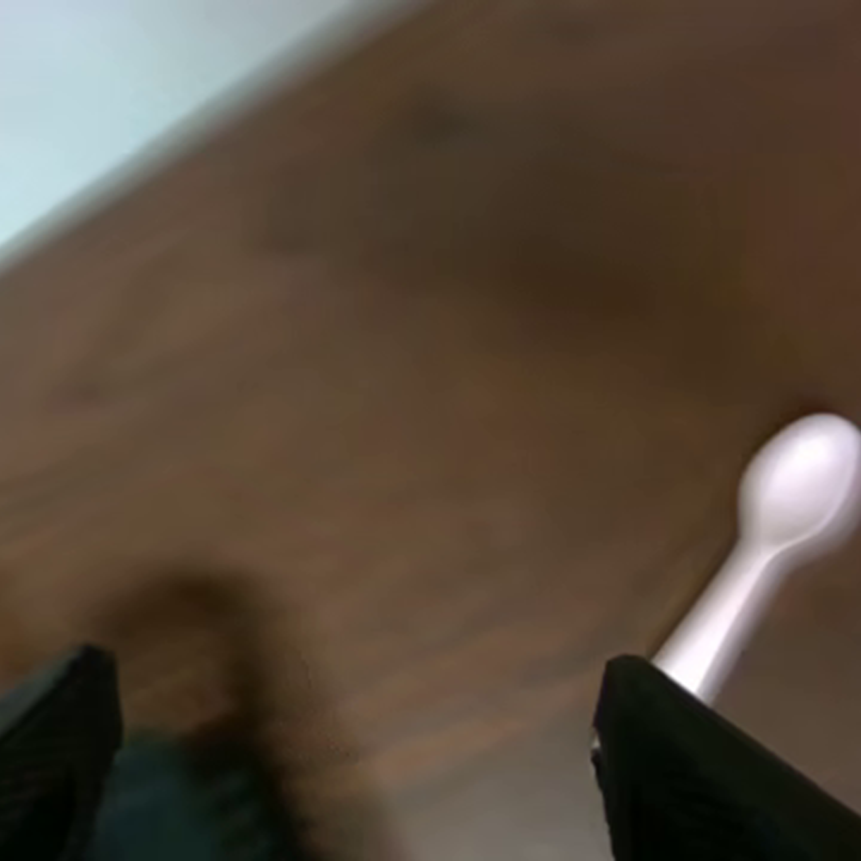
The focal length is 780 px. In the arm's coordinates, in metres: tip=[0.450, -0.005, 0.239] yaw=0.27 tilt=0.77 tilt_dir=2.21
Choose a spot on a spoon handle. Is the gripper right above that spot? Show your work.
Spoon handle: pixel (701, 649)
Where the gripper would land: (552, 668)
Gap right in the picture ≈ 0.057 m
Gap up in the picture ≈ 0.008 m
Picture right, in the arm's axes = (cos(yaw), sin(yaw)) = (cos(0.27), sin(0.27)) = (0.964, 0.267)
Picture up, in the arm's axes = (-sin(yaw), cos(yaw)) = (-0.267, 0.964)
Move = gap right × picture right + gap up × picture up = 0.057 × (0.964, 0.267) + 0.008 × (-0.267, 0.964) = (0.053, 0.023) m
New position = tip + move = (0.450, -0.005) + (0.053, 0.023) = (0.503, 0.018) m
Length of the move = √(0.053² + 0.023²) = 0.058 m
Lined up (within 0.02 m)? 0.058 ≥ 0.02, so no
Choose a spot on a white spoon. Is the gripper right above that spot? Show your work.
White spoon: pixel (807, 481)
Where the gripper would land: (552, 668)
Gap right in the picture ≈ 0.101 m
Gap up in the picture ≈ 0.070 m
Picture right, in the arm's axes = (cos(yaw), sin(yaw)) = (cos(0.27), sin(0.27)) = (0.964, 0.267)
Picture up, in the arm's axes = (-sin(yaw), cos(yaw)) = (-0.267, 0.964)
Move = gap right × picture right + gap up × picture up = 0.101 × (0.964, 0.267) + 0.070 × (-0.267, 0.964) = (0.079, 0.094) m
New position = tip + move = (0.450, -0.005) + (0.079, 0.094) = (0.529, 0.089) m
Length of the move = √(0.079² + 0.094²) = 0.123 m
Lined up (within 0.02 m)? 0.123 ≥ 0.02, so no
